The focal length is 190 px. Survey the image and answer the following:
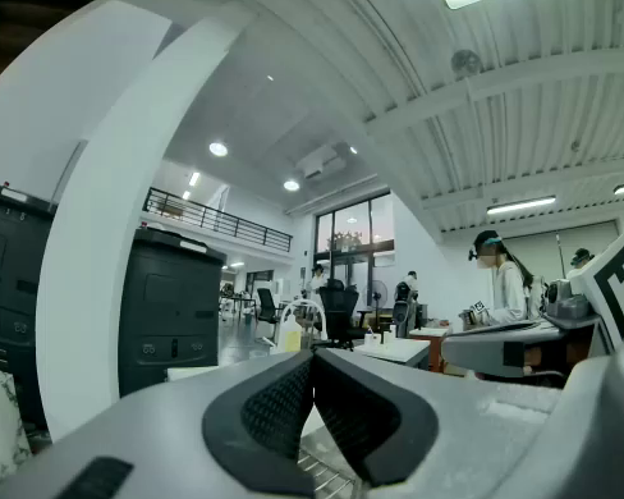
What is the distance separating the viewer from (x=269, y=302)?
10.493ft

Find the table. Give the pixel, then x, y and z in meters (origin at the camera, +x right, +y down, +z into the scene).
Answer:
[400, 352], at (0.636, 0.738, 1.216)

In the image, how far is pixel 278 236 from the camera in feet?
24.057

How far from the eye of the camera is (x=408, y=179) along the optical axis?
2.568 m

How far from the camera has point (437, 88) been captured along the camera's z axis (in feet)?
3.991

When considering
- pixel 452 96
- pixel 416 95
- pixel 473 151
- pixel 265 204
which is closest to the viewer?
pixel 452 96

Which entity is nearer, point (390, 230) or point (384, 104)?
point (384, 104)

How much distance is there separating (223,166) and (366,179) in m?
4.493

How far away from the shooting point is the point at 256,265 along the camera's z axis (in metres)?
6.621

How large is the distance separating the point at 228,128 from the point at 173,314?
5205 mm

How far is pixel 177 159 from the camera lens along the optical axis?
16.093ft

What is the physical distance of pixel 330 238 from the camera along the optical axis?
269.24 inches

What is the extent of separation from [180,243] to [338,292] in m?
2.245

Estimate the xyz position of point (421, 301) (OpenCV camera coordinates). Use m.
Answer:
(2.611, 1.235, 4.175)

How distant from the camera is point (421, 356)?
1.285 m

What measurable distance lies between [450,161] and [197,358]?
318.5 cm

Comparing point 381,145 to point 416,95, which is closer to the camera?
point 416,95

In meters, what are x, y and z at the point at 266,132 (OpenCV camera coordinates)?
(-1.160, -2.998, 4.465)
